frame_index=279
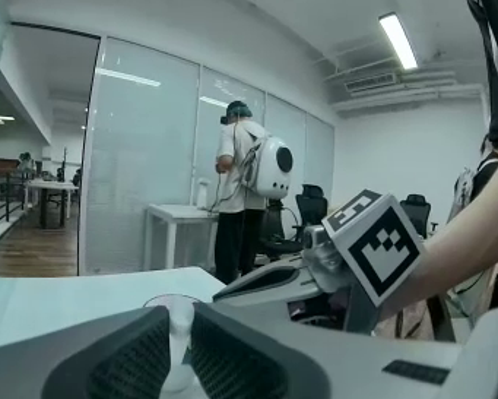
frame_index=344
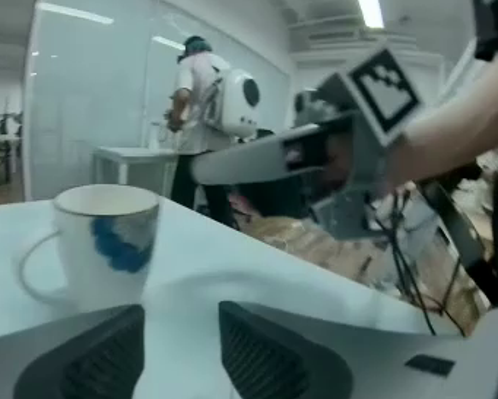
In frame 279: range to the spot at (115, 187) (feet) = 5
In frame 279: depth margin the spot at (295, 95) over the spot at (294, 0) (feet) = 4
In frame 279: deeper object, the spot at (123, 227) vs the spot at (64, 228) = spot at (64, 228)
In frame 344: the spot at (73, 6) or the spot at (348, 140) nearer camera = spot at (348, 140)
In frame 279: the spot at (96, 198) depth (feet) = 5
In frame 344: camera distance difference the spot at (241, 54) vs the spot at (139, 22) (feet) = 4
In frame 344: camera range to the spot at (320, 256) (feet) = 7
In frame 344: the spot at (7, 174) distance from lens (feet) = 6
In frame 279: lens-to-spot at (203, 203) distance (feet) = 7
